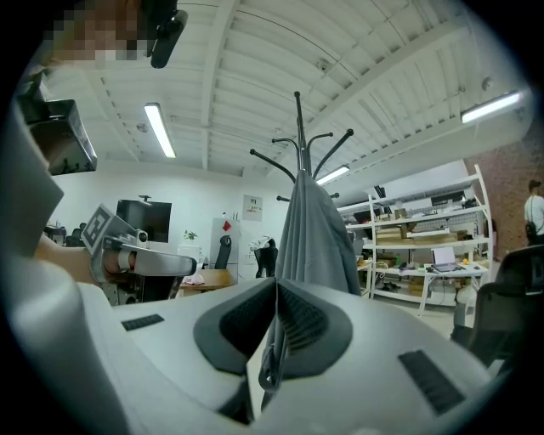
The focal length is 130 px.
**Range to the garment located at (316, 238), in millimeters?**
246 mm.

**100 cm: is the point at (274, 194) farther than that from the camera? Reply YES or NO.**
YES.

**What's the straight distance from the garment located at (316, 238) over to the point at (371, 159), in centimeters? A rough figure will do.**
296 cm.

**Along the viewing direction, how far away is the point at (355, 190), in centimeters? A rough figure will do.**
317 cm.

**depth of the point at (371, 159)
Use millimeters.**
2131 mm.

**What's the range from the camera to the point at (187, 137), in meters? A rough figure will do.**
1.89 m.

